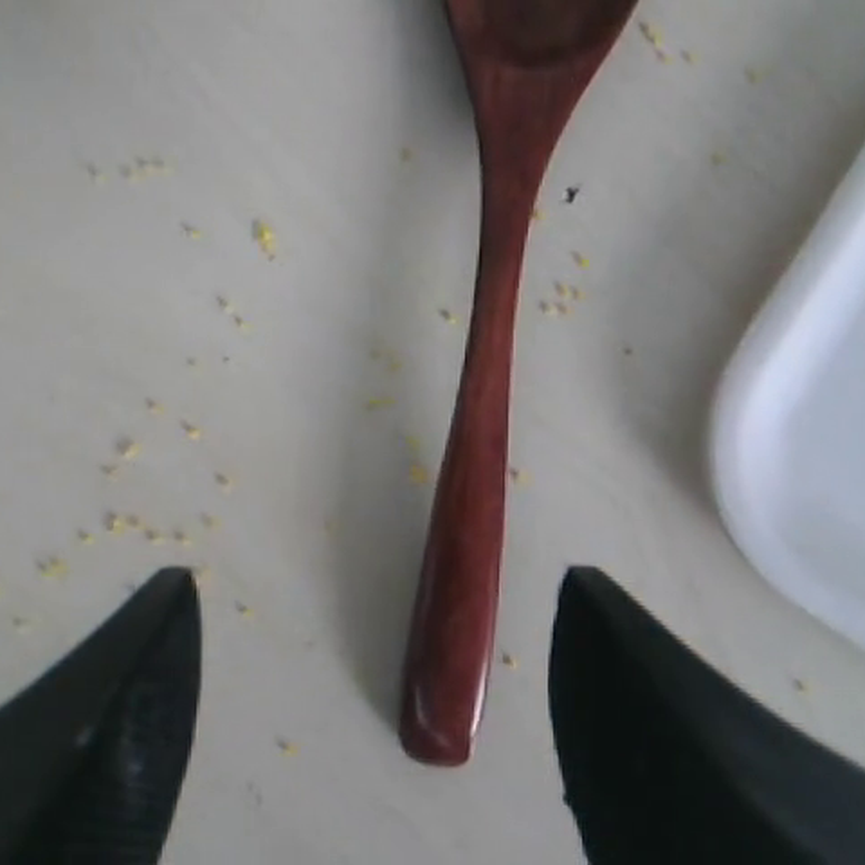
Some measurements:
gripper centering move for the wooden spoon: 1.1 inches right, 2.9 inches up.
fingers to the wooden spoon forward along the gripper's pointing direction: 3.0 inches.
